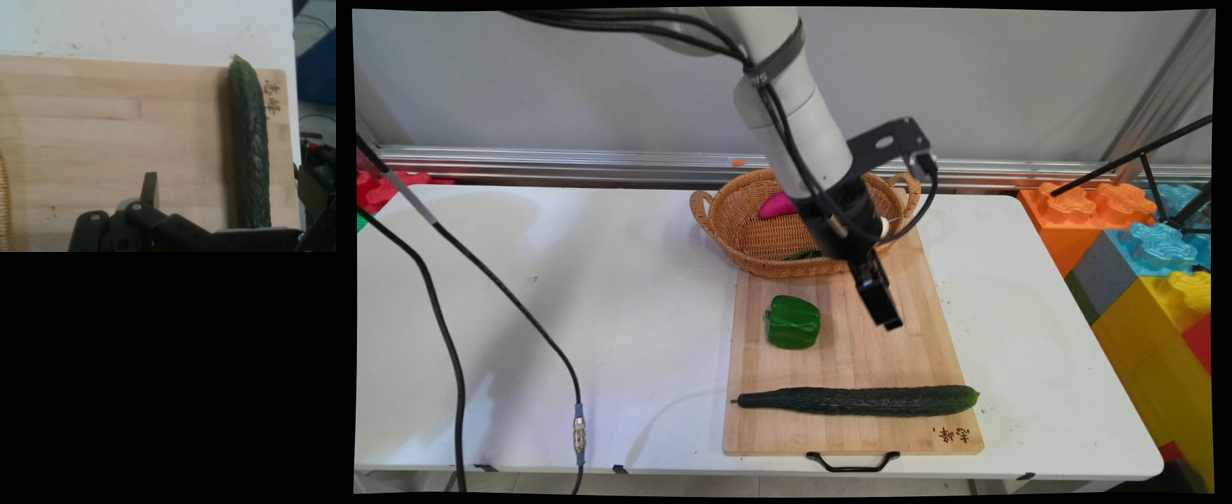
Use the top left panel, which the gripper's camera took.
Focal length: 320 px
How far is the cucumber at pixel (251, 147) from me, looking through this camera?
About 33.4 cm.
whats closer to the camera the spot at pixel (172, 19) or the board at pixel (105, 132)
The board at pixel (105, 132).
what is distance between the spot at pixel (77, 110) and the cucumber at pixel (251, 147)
About 19.3 cm.
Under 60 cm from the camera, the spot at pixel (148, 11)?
Yes.
